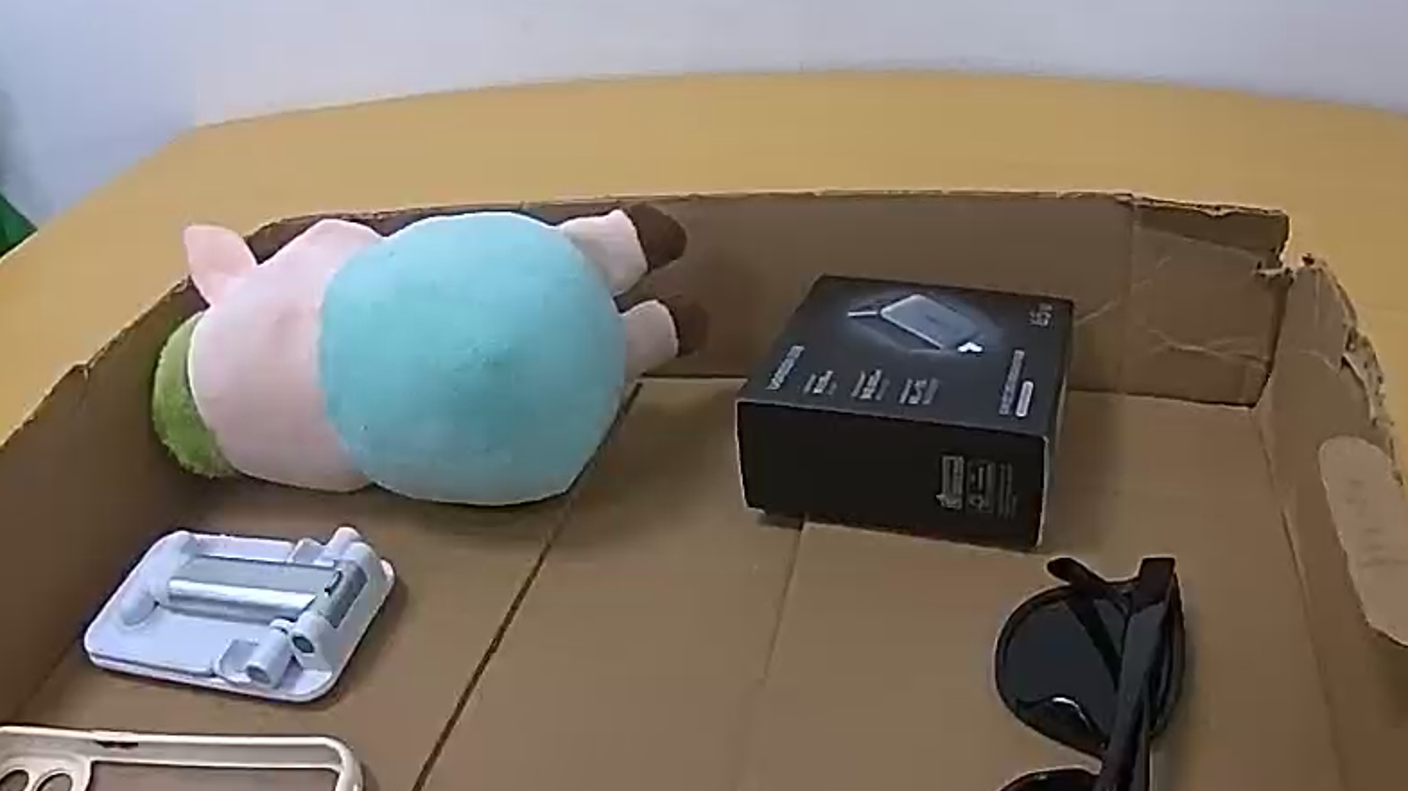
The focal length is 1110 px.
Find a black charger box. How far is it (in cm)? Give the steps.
Location: (904, 409)
Edge pixels: (745, 386), (1056, 425)
Size in pixels = sqrt((1056 - 745)**2 + (425 - 386)**2) = 313 px
Actual size ~ 9.9 cm
Depth = focal length * actual size / size in pixels = 1110 * 9.9 / 313 = 35.1 cm
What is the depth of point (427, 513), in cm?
39.5
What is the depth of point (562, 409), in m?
0.353
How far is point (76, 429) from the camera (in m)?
0.349
